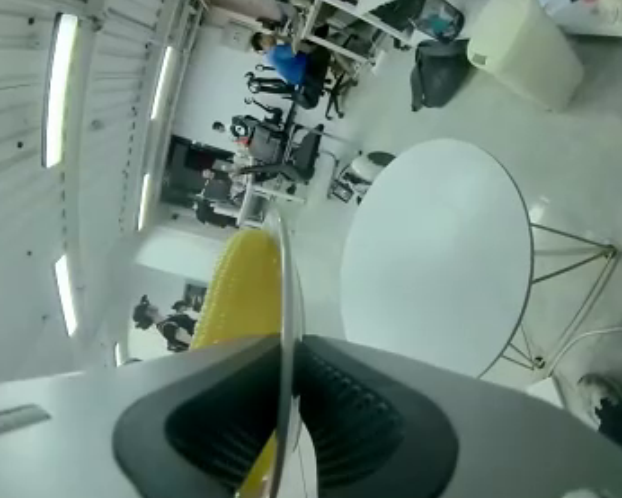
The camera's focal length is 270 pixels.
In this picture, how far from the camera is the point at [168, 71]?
Around 129.0 inches.
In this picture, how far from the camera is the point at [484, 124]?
Around 40.0 inches.
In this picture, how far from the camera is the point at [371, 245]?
Around 24.3 inches.
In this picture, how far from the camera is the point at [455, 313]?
Around 14.8 inches.
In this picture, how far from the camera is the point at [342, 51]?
Around 85.8 inches.
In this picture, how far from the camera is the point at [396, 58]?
Around 69.7 inches.
